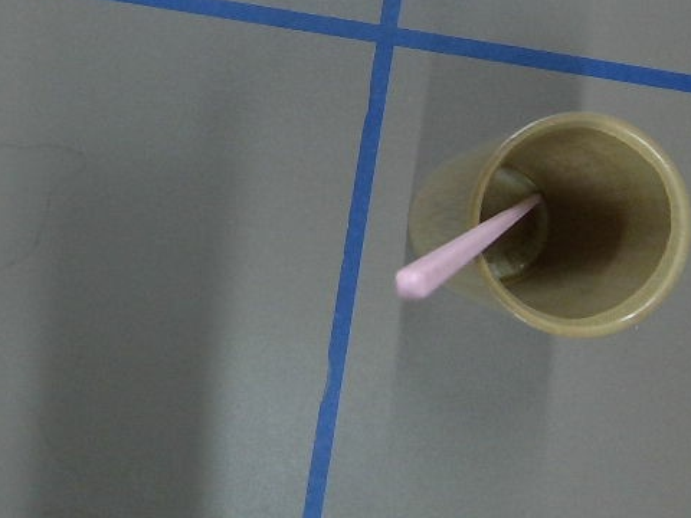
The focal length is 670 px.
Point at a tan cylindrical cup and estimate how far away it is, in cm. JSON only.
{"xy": [583, 268], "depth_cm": 29.9}
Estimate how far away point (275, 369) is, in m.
0.36
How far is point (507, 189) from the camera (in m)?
0.36
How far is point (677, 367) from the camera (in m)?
0.37
